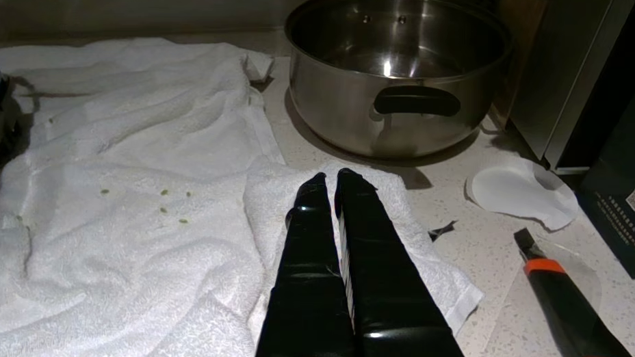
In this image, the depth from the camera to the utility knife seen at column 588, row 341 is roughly 32.9 centimetres.
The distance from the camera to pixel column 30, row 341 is 31.6 centimetres.
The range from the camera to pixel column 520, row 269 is 39.9 centimetres.
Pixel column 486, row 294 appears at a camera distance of 37.7 centimetres.
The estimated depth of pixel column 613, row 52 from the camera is 38.4 centimetres.
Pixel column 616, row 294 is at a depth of 38.8 centimetres.
